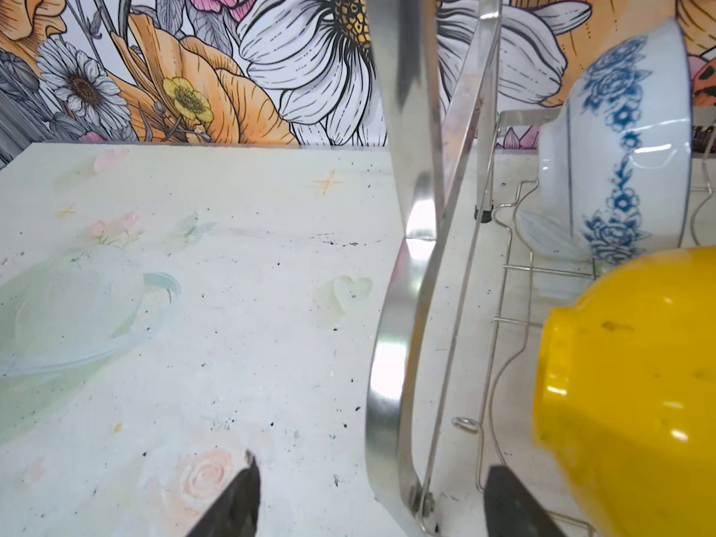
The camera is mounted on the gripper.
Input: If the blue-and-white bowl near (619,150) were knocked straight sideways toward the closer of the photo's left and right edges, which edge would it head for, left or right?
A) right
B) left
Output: A
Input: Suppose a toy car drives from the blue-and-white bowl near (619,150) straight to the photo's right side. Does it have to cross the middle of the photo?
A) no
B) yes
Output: A
